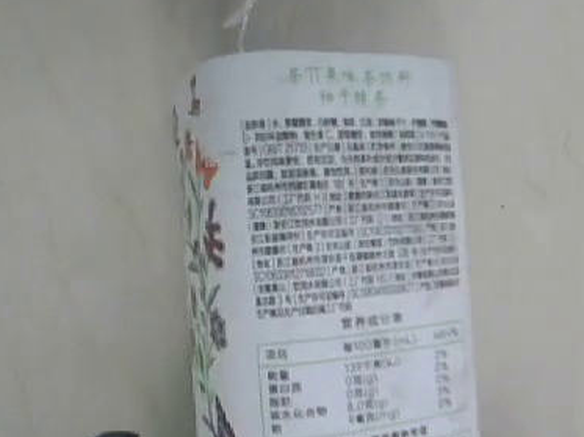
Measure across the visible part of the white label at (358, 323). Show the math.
Physical span ~ 6.0 cm
Opposite edges: (193, 336), (468, 316)
Span in pixels = sqrt((468 - 193)**2 + (336 - 316)**2) = 276 px
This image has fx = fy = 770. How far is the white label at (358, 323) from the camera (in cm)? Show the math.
Distance from the camera = focal length * physical span / span in pixels = 770 * 6.0 / 276 = 16.7 cm
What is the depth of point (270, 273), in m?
0.15
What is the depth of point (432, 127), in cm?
16.5
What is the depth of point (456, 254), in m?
0.17
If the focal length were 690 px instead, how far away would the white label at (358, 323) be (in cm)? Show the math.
Distance from the camera = focal length * physical span / span in pixels = 690 * 6.0 / 276 = 15.0 cm
